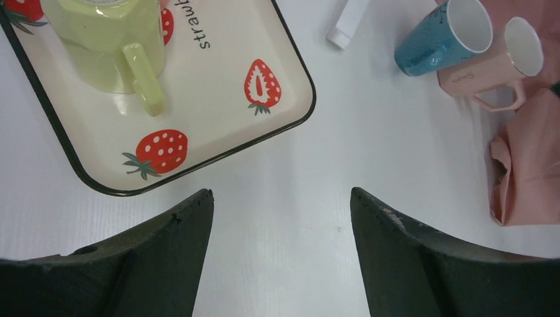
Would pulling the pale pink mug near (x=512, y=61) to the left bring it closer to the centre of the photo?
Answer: Yes.
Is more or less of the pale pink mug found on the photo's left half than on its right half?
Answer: Less.
